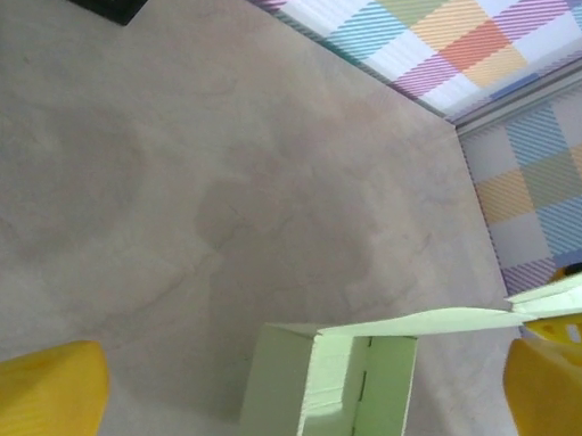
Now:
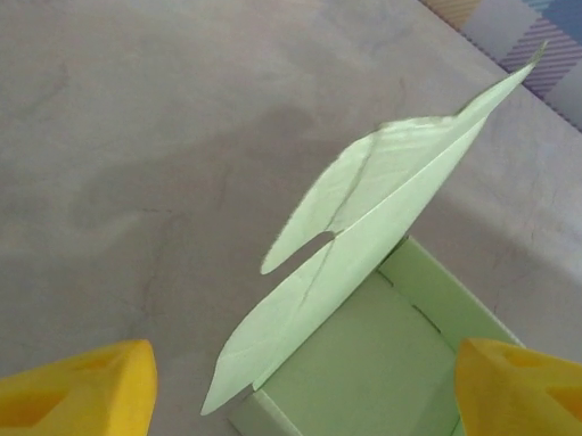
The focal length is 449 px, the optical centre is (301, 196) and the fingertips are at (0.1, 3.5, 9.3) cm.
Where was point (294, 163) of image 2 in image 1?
[330, 241]
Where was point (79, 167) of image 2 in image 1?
[210, 153]
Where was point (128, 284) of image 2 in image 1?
[197, 247]
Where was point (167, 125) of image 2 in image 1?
[272, 162]
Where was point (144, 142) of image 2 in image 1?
[253, 163]
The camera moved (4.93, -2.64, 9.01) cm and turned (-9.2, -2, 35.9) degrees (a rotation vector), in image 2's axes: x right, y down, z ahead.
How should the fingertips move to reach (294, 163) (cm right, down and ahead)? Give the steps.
In image 1: (330, 241)
Lens distortion: small
Corrected for the turn = (330, 241) rotated by (9.2, 2, -35.9) degrees = (344, 143)
Parallax in x = 344 - 294 = 50 px
Pixels from centre = 344 - 301 = 43 px
Depth = (focal length × move right - pixels from centre × move ahead) / parallax = (449 × 4.93 - 43 × 9.01) / 50 = (2213.57 - 387.43) / 50 = 1826.14 / 50 = 36.5 cm
Right of the camera = (x - centre x) × depth / focal length = (294 - 301) × 36.5 / 449 = -0.6 cm
Down from the camera = (y - centre y) × depth / focal length = (163 - 196) × 36.5 / 449 = -2.7 cm
From the fingertips = (right, down, depth) - fingertips = (-0.6, -2.7, 36.5) - (0.1, 3.5, 9.3) = (-0.7, -6.2, 27.2) cm
Would closing now pinch that exact spot? no
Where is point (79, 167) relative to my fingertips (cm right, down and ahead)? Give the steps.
In image 1: (210, 153)
Lens distortion: small
Corrected for the turn = (210, 153) rotated by (9.2, 2, -35.9) degrees = (194, 142)
Parallax in x = 194 - 79 = 115 px
Pixels from centre = 194 - 301 = -107 px
Depth = (focal length × move right - pixels from centre × move ahead) / parallax = (449 × 4.93 - (-107) × 9.01) / 115 = (2213.57 - (-964.07)) / 115 = 3177.64 / 115 = 27.6 cm
Right of the camera ≈ -13.8 cm
Down from the camera ≈ -1.8 cm
From the fingertips = (right, down, depth) - fingertips = (-13.8, -1.8, 27.6) - (0.1, 3.5, 9.3) = (-13.9, -5.3, 18.3) cm
Would closing now pinch that exact spot? no
